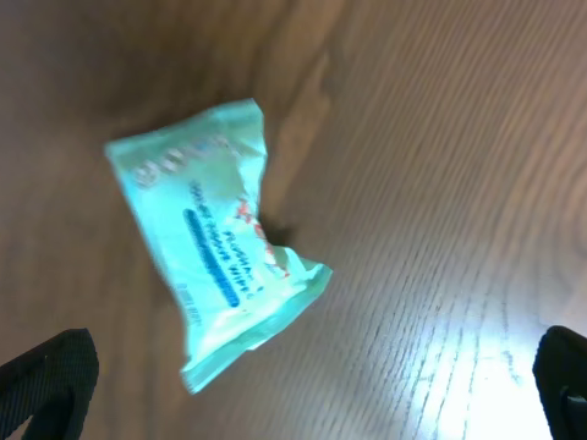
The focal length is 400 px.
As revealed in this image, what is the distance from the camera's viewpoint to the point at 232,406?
238 millimetres

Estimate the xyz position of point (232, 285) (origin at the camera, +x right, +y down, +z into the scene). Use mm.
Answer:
(-27, 30, 184)

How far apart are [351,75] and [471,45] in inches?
2.78

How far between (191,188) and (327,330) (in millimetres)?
114

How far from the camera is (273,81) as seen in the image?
0.223m

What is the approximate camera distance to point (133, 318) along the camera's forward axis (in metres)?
0.235

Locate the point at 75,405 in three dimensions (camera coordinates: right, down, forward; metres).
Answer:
(-0.048, 0.041, 0.090)

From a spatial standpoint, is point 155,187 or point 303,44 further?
point 303,44

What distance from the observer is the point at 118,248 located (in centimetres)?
23.2

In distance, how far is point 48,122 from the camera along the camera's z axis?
228mm

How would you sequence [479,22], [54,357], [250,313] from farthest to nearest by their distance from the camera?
[479,22] → [250,313] → [54,357]

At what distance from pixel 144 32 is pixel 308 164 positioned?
11.6cm

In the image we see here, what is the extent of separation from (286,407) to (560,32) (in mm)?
271

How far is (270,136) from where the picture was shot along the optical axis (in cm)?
22.5

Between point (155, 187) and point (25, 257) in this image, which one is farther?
point (25, 257)

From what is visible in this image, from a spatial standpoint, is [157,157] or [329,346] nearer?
[157,157]

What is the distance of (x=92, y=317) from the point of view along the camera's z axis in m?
0.235

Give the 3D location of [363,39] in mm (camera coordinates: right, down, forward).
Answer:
(40, -101, 219)

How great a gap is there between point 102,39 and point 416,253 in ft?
0.699

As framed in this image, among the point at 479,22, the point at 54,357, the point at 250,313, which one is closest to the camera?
the point at 54,357

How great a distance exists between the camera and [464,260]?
0.749 feet

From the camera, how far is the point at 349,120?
0.223 metres

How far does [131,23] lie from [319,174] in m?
0.132
